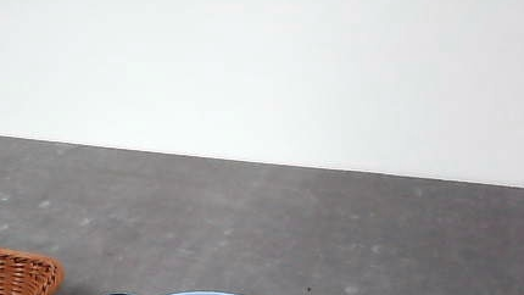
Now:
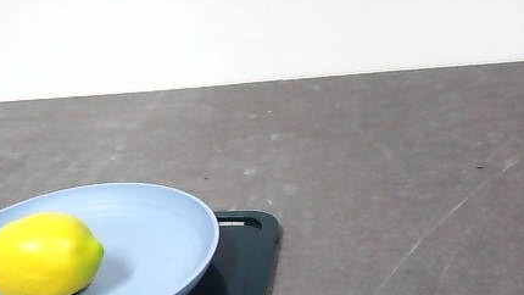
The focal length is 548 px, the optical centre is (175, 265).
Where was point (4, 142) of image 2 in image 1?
[119, 201]
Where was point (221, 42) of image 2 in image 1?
[332, 131]
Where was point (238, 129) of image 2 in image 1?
[340, 232]
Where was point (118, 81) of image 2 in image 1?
[227, 148]
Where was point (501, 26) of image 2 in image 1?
out of view
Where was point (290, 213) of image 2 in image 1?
out of view
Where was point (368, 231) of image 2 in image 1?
out of view
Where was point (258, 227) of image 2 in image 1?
out of view
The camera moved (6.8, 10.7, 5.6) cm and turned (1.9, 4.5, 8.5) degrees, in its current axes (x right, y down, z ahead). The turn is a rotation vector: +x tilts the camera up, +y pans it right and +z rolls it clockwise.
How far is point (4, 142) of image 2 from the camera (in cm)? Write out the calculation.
Match in image 1: (119, 201)
Lens distortion: small
Without the rotation = (119, 201) rotated by (-1.9, -4.5, -8.5) degrees = (68, 231)
Parallax in y = 231 - 142 = 89 px
Pixels from centre = 231 - 265 = -34 px
Depth = (focal length × move down - pixels from centre × move ahead) / parallax = (548 × 10.7 - (-34) × 5.6) / 89 = (5863.6 - (-190.4)) / 89 = 6054 / 89 = 68.0 cm
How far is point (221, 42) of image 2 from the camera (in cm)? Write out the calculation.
Match in image 1: (332, 131)
Lens distortion: small
Without the rotation = (332, 131) rotated by (-1.9, -4.5, -8.5) degrees = (266, 134)
Parallax in y = 134 - 42 = 92 px
Pixels from centre = 134 - 265 = -131 px
Depth = (focal length × move down - pixels from centre × move ahead) / parallax = (548 × 10.7 - (-131) × 5.6) / 92 = (5863.6 - (-733.6)) / 92 = 6597.2 / 92 = 71.7 cm
